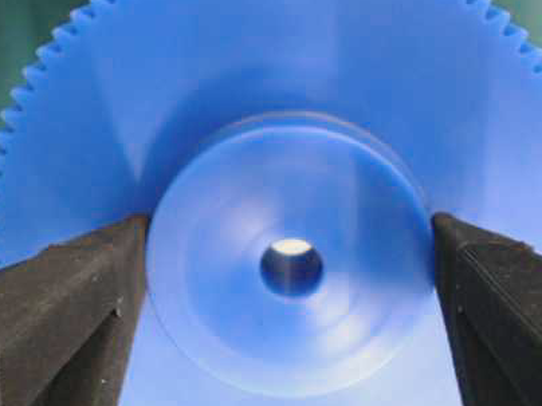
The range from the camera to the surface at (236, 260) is 0.158 m.
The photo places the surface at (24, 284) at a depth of 0.118 m.
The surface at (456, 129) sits 0.163 m from the camera.
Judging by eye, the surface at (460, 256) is 0.137 m from the camera.
